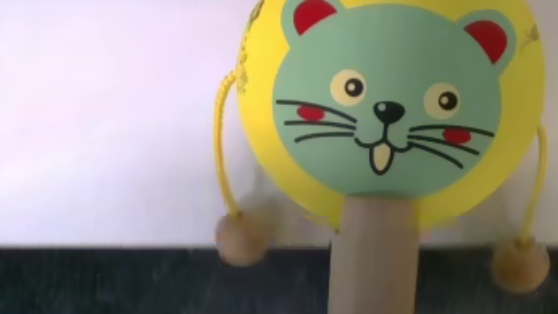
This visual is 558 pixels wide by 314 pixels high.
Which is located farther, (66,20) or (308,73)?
(66,20)

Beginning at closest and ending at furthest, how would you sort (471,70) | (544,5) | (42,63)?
(471,70) < (544,5) < (42,63)

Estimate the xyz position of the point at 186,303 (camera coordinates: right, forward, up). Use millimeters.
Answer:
(-38, 218, -61)

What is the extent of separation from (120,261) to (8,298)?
5.3 cm

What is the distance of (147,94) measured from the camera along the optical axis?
13.7 centimetres

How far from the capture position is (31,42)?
5.71 inches

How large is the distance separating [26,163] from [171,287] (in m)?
0.10

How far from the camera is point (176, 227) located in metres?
0.13

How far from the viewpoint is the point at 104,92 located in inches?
5.49

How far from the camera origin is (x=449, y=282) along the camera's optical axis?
0.653ft

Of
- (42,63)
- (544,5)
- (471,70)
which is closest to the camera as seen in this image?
(471,70)

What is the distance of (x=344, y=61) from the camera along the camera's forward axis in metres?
0.08

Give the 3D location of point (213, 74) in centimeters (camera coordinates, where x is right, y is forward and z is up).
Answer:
(-1.6, 13.5, 2.0)

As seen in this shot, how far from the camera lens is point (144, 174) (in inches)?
5.29

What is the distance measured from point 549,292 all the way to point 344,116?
0.16 metres

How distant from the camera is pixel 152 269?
0.22 metres

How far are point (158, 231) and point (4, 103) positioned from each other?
0.175 ft

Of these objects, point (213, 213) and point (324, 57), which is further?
point (213, 213)

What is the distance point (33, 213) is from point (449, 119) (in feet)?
0.35

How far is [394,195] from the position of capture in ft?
0.27

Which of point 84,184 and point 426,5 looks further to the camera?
point 84,184

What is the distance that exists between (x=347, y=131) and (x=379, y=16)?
0.02 m

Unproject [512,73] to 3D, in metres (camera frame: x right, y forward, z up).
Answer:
(0.035, 0.078, 0.013)
